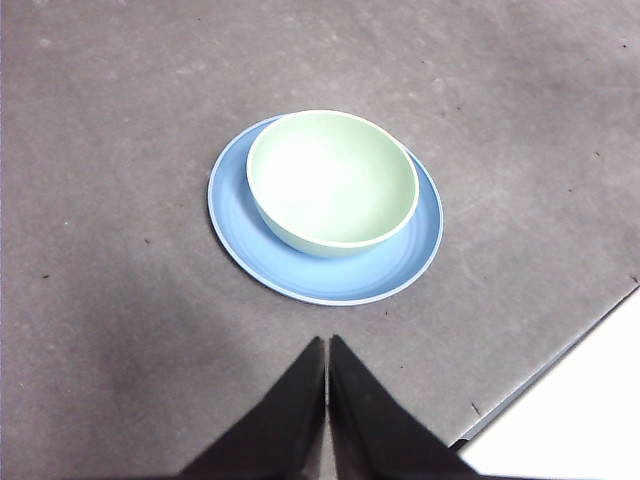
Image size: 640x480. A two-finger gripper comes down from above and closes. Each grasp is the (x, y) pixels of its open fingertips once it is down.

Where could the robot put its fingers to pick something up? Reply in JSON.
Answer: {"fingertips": [[334, 189], [414, 228]]}

